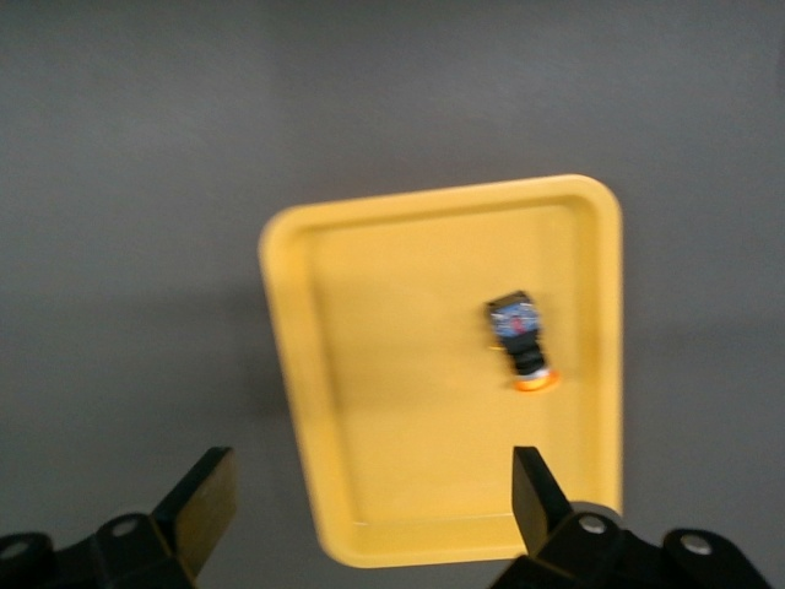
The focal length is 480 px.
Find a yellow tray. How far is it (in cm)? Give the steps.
Location: (410, 416)
Edges: (289, 394), (619, 357)
Span in pixels = sqrt((619 - 289)^2 + (394 - 357)^2) = 332 px
True span: about 26.7 cm
Distance from the camera = focal length * true span / span in pixels = 480 * 26.7 / 332 = 38.6 cm
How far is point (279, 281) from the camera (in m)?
0.365
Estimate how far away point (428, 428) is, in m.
0.425
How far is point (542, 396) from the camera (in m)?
0.411
